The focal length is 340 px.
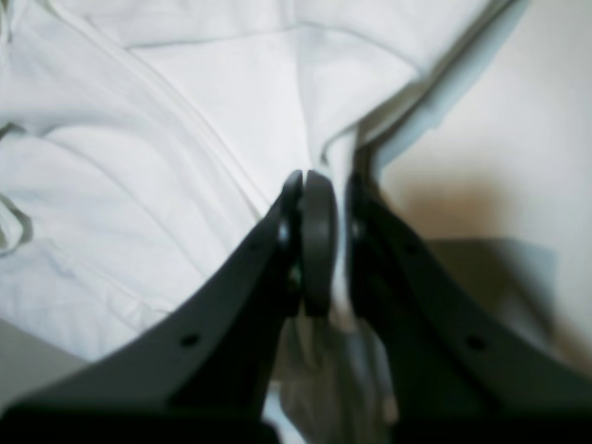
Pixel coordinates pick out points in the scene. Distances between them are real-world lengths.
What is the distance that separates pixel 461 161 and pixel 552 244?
3.5 cm

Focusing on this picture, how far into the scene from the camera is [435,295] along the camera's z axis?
0.07 m

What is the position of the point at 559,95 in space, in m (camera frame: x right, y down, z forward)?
(0.071, -0.035, 0.084)

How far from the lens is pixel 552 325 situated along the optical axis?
9.2 cm

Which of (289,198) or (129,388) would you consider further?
(289,198)

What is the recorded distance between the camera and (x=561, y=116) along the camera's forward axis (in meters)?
0.08

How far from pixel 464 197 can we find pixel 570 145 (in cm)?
3.0

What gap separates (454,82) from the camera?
0.09m

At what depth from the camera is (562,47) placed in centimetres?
8.3

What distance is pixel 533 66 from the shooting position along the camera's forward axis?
0.285ft

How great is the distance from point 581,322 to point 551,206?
0.113 ft

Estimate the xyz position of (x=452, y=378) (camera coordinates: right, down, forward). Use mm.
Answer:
(26, 26, 53)

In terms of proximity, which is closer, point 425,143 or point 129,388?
point 129,388

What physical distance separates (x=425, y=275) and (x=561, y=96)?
0.07 metres

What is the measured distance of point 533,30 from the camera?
3.41 inches

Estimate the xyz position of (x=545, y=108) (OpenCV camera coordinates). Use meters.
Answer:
(0.069, -0.032, 0.086)

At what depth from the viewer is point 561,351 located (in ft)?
0.30

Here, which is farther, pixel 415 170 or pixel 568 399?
pixel 415 170

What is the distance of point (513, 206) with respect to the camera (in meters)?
0.09

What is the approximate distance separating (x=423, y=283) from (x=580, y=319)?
59 millimetres

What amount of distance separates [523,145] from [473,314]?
5.8 cm
